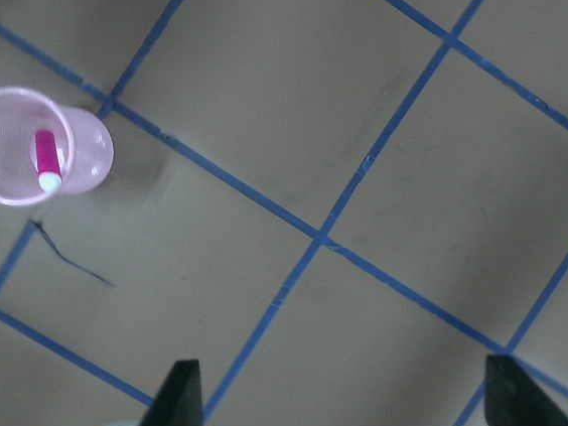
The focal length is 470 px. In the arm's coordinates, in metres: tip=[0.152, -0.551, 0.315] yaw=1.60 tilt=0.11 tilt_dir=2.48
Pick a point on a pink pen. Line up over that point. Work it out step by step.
Pink pen: pixel (48, 169)
Where the gripper would land: (296, 247)
Gap right in the image ≈ -0.192 m
Gap up in the image ≈ 0.080 m
Image right, in the arm's axes = (cos(yaw), sin(yaw)) = (cos(1.60), sin(1.60)) = (-0.029, 1.000)
Image up, in the arm's axes = (-sin(yaw), cos(yaw)) = (-1.000, -0.029)
Move = gap right × image right + gap up × image up = -0.192 × (-0.029, 1.000) + 0.080 × (-1.000, -0.029) = (-0.074, -0.194) m
Target = tip + move = (0.152, -0.551) + (-0.074, -0.194) = (0.078, -0.745) m
Distance to move = √((-0.074)² + (-0.194)²) = 0.208 m
Lined up to begin with (within 0.02 m)? 0.208 ≥ 0.02, so no
